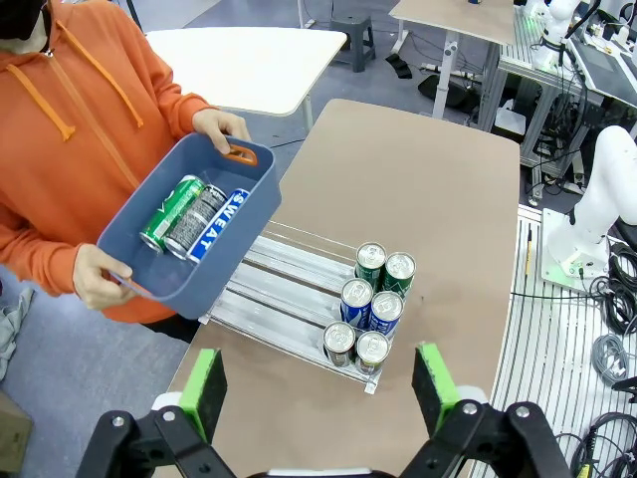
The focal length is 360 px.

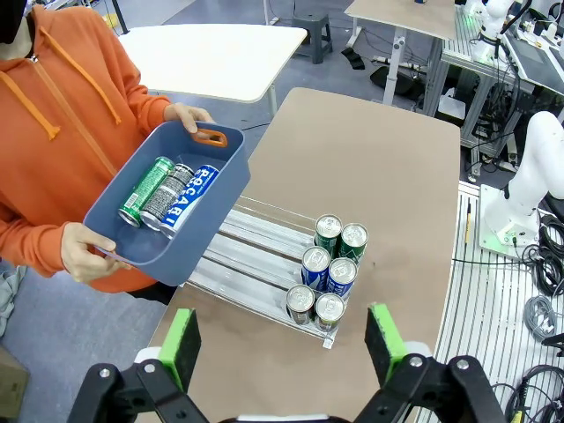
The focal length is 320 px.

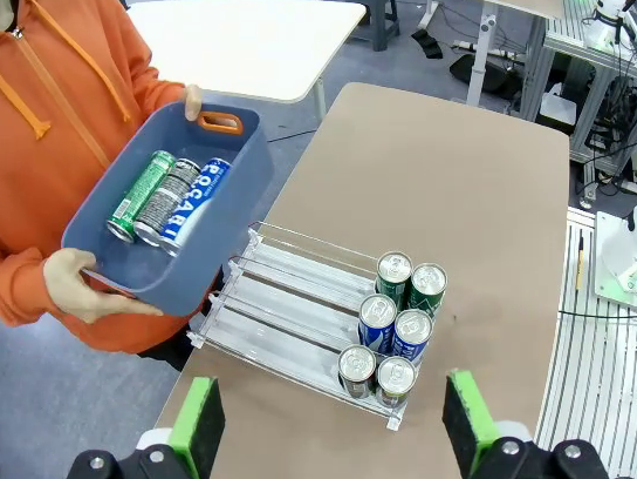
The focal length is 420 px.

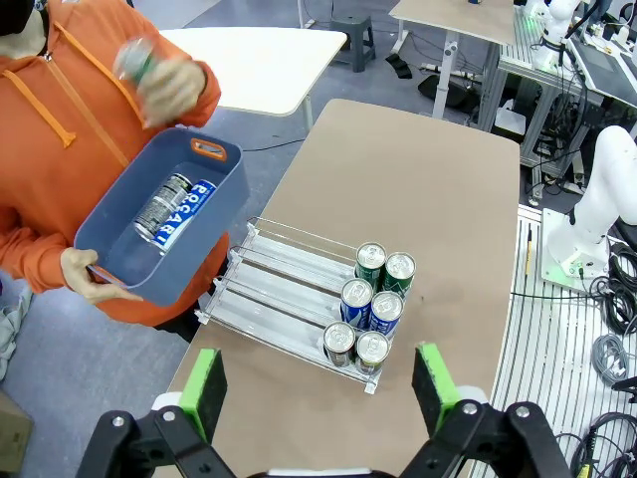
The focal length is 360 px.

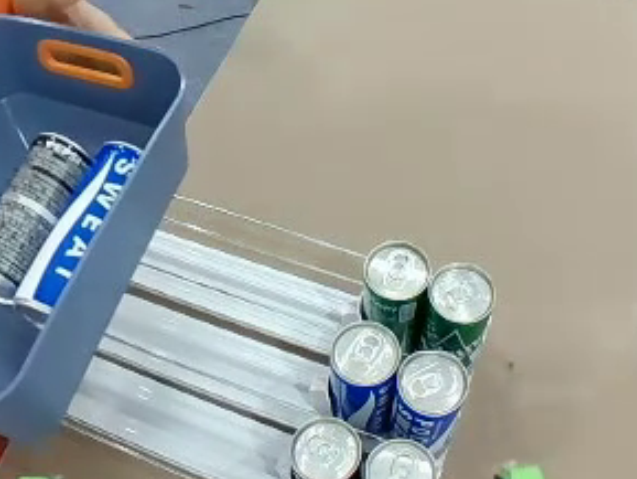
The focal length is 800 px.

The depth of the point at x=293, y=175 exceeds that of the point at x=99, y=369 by 4.6 in.
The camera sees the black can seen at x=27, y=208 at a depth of 20.4 in.
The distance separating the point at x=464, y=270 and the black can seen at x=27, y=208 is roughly 13.0 in.
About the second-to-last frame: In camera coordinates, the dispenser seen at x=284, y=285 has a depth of 28.9 in.
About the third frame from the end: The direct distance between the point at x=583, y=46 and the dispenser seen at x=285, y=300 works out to 61.9 in.
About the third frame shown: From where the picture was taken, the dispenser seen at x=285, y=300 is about 29.0 in away.
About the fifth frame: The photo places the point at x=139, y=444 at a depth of 26.6 in.
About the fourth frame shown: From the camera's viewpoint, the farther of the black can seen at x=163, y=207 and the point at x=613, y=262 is the point at x=613, y=262.
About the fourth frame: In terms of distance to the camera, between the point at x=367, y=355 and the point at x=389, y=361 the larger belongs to the point at x=389, y=361.
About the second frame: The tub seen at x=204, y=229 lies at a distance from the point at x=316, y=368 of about 14.3 in.
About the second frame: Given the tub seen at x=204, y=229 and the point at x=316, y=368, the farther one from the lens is the point at x=316, y=368.
